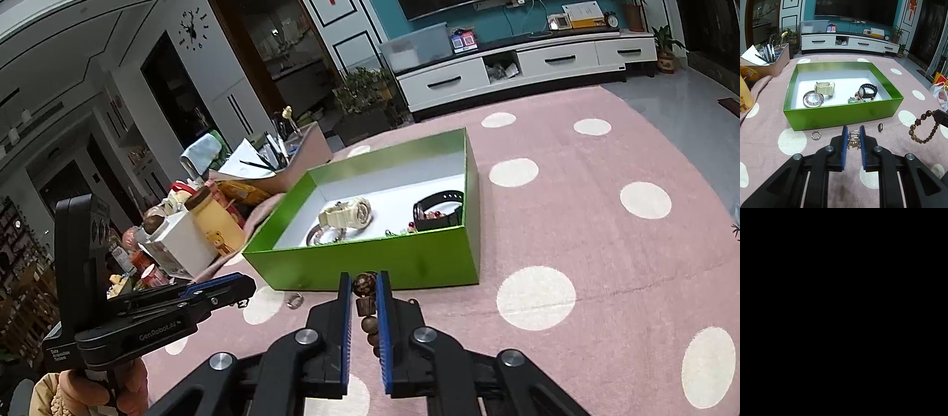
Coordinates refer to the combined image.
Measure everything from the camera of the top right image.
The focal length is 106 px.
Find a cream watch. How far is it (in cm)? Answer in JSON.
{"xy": [825, 87], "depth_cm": 27.8}
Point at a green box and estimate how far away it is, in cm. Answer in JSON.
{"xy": [836, 115], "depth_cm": 21.4}
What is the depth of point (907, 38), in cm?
215.1
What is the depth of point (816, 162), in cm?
6.2
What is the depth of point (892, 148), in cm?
22.2
